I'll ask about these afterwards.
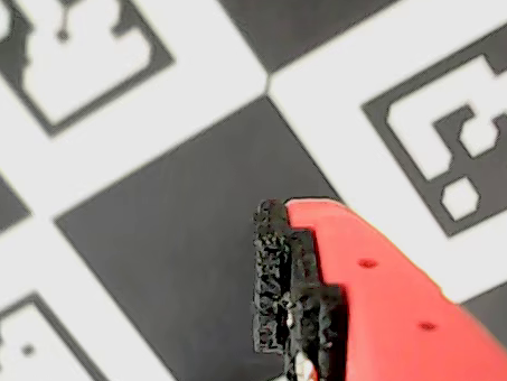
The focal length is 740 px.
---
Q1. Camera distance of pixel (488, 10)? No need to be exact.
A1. Roughly 16 centimetres from the viewpoint.

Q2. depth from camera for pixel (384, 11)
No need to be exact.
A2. Pixel (384, 11) sits about 16 centimetres away.

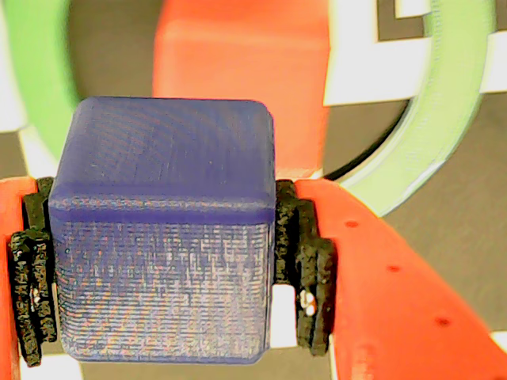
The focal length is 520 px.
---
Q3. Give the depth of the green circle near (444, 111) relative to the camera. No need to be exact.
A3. Depth: 10 centimetres.

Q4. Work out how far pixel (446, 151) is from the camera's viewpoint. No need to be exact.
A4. It's 10 centimetres away.

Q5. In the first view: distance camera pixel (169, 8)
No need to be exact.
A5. The camera is 17 centimetres from pixel (169, 8).

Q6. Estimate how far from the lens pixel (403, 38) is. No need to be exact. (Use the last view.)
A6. 9 centimetres or so.

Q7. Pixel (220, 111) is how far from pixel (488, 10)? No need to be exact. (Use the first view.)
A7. approx 6 centimetres

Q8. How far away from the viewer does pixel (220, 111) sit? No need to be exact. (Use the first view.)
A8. Looks like 17 centimetres.

